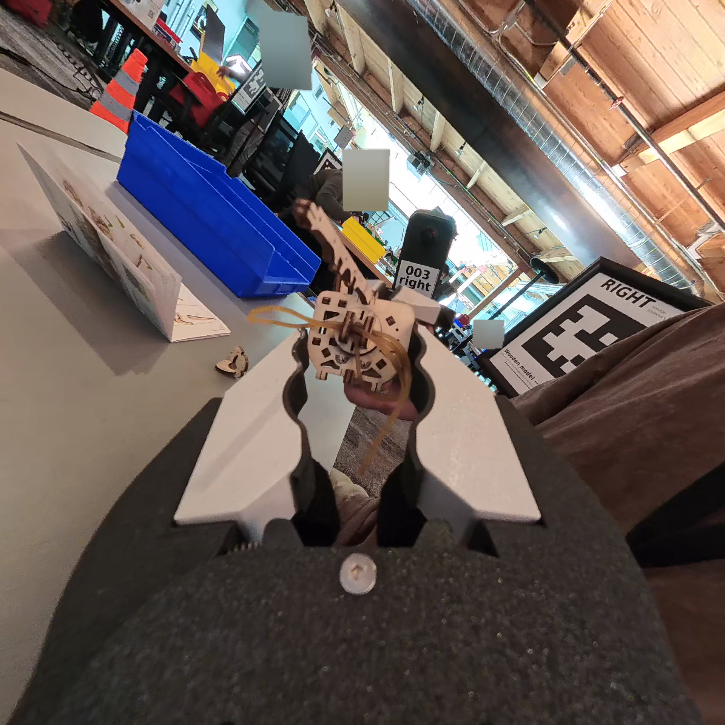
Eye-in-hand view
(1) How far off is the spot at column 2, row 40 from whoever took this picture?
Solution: 210.8 cm
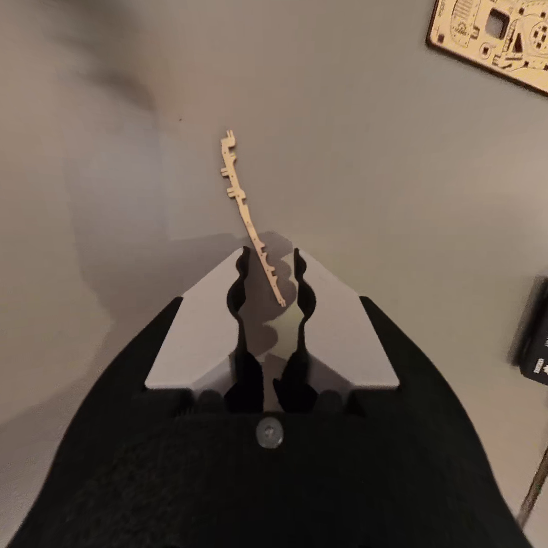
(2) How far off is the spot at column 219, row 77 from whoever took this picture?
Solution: 13.1 cm
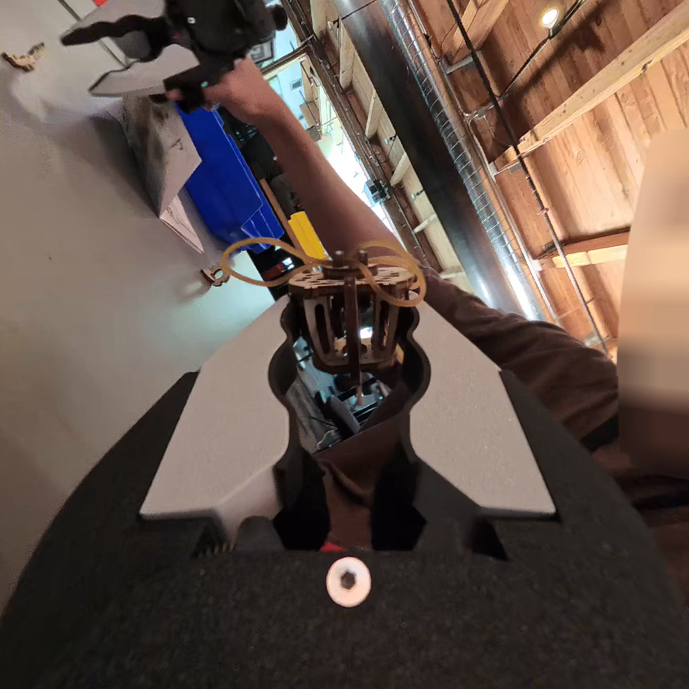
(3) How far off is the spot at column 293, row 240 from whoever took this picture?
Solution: 188.7 cm
